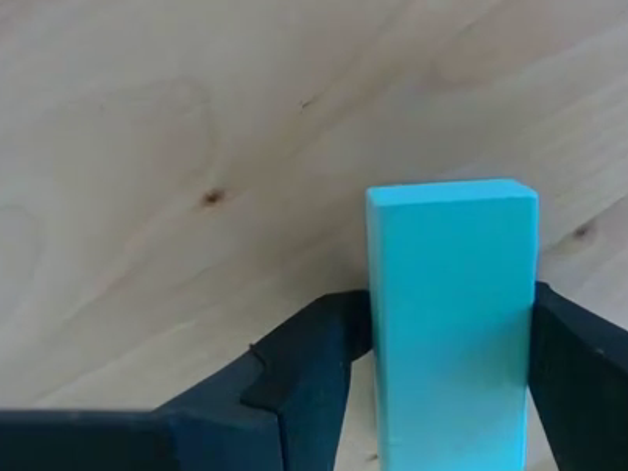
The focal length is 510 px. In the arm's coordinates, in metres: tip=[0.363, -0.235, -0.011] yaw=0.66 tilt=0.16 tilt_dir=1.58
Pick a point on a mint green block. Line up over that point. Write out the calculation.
Mint green block: pixel (451, 332)
Where the gripper would land: (428, 309)
Offset right in the picture ≈ -0.001 m
Offset up in the picture ≈ 0.004 m
Picture right, in the arm's axes = (cos(yaw), sin(yaw)) = (cos(0.66), sin(0.66)) = (0.790, 0.613)
Picture up, in the arm's axes = (-sin(yaw), cos(yaw)) = (-0.613, 0.790)
Move = offset right × picture right + offset up × picture up = -0.001 × (0.790, 0.613) + 0.004 × (-0.613, 0.790) = (-0.003, 0.003) m
Target = tip + move = (0.363, -0.235) + (-0.003, 0.003) = (0.360, -0.232) m
Distance to move = √((-0.003)² + 0.003²) = 0.004 m
Lined up already (within 0.02 m)? 0.004 < 0.02, so yes
